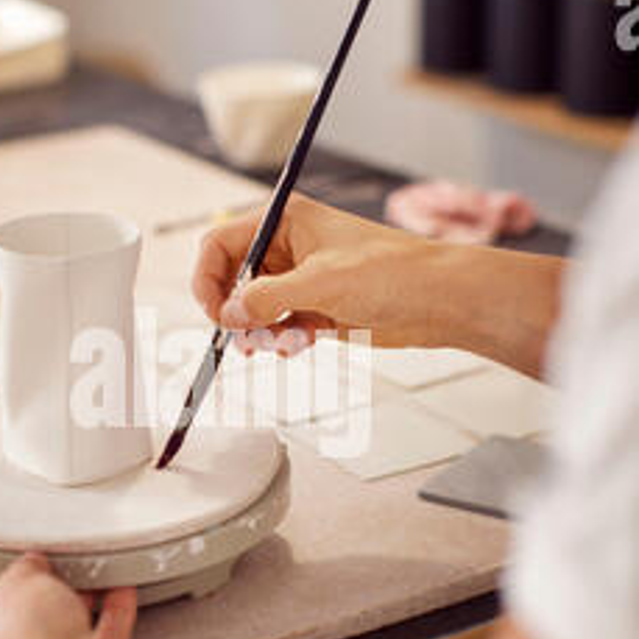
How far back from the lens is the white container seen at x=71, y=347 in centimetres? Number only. 106.2
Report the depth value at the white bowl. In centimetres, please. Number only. 167.5
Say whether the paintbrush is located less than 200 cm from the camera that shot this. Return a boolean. True
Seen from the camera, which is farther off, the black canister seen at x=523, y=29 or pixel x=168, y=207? black canister seen at x=523, y=29
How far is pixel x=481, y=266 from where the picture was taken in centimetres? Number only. 117.4
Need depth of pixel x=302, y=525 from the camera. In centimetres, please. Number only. 112.7
